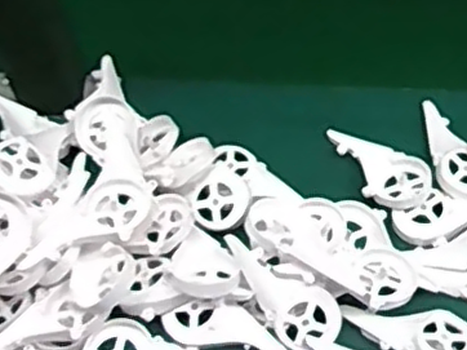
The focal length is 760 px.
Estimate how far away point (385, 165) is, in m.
0.564
